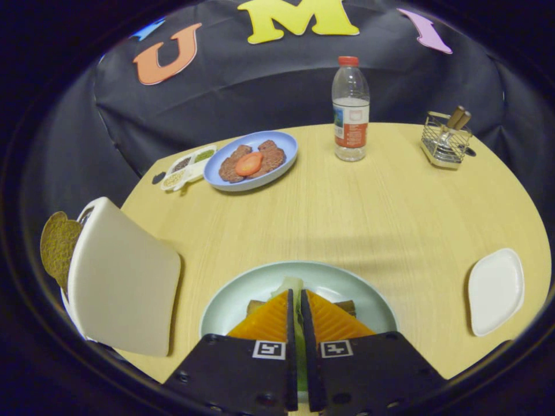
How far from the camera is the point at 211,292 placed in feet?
0.680

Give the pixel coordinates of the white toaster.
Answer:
[122, 277]

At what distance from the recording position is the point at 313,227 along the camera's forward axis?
250 millimetres

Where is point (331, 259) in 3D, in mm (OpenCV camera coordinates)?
(63, 70, 208)

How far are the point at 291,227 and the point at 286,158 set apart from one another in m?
0.184

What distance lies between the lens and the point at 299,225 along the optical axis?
25.9 cm

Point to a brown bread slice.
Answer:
(58,247)

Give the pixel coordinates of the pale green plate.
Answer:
(247, 289)

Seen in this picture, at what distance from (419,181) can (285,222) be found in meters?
0.255

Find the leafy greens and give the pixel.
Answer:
(300,346)

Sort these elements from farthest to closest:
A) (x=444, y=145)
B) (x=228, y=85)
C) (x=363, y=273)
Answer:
(x=228, y=85)
(x=444, y=145)
(x=363, y=273)

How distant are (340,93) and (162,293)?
0.416 meters

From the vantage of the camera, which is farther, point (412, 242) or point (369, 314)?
point (412, 242)

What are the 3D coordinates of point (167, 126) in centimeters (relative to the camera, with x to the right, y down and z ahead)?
(-44.9, -36.7, 57.1)

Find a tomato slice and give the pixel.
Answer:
(248, 163)

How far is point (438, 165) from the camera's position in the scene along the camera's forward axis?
0.259 metres

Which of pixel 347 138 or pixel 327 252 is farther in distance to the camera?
pixel 347 138

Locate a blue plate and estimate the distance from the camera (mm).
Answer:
[281, 144], 404 mm

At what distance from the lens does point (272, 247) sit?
9.51 inches

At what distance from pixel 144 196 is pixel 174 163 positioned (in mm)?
146

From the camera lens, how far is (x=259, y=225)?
0.904 ft

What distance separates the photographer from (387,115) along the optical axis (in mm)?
497

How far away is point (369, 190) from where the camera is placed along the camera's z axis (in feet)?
0.906
